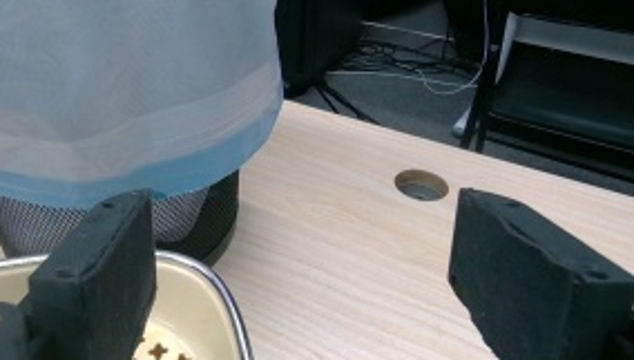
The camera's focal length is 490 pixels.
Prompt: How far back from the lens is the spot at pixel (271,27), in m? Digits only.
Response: 0.255

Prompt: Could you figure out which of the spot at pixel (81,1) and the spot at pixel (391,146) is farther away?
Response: spot at pixel (391,146)

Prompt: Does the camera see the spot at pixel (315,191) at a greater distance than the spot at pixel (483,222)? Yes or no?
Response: Yes

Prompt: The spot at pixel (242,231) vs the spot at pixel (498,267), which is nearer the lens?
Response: spot at pixel (498,267)

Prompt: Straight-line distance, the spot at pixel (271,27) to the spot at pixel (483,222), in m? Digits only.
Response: 0.192

